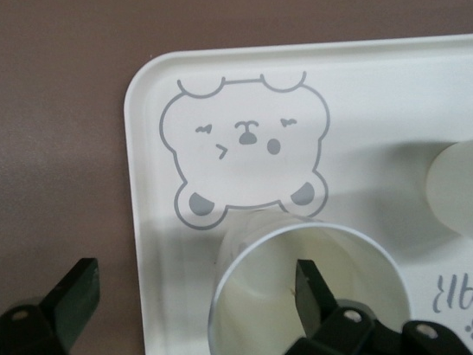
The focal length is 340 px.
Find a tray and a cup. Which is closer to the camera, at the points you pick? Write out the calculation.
Tray: pixel (339, 125), depth ~ 20.6 cm
Cup: pixel (460, 172), depth ~ 18.3 cm
Depths: 18.3 < 20.6
Answer: cup
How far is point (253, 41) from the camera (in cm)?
20.6
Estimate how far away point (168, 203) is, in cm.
19.9
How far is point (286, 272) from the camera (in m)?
0.203
